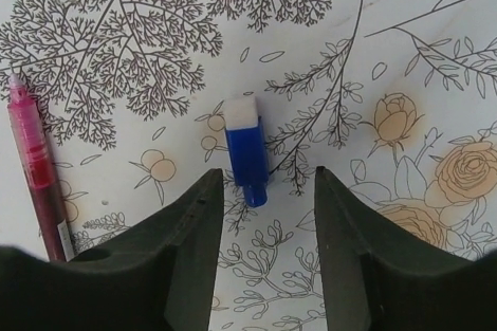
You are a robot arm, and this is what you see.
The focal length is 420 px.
Lateral offset direction of the thin maroon pen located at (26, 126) relative to the TCP: left or right?
Answer:
left
Along the approach direction, how far must the gripper still advance to reach the thin maroon pen? In cm, please. Leave out the unit.
Answer:
1.5
how far to the blue marker located at (247, 155) from the fingertips
In cm, please. Leave out the unit.
Answer:
1.2
